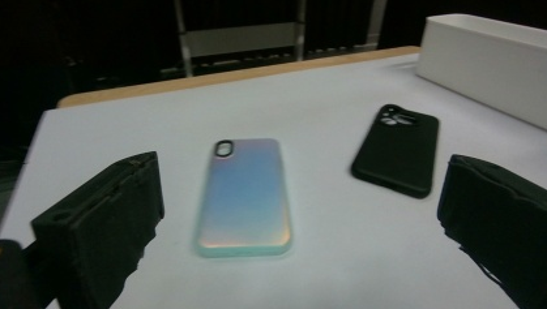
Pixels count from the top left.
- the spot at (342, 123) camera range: 37 centimetres.
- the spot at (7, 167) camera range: 118 centimetres.
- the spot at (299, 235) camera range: 23 centimetres.
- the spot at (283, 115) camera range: 39 centimetres.
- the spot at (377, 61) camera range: 57 centimetres.
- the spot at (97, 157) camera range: 31 centimetres.
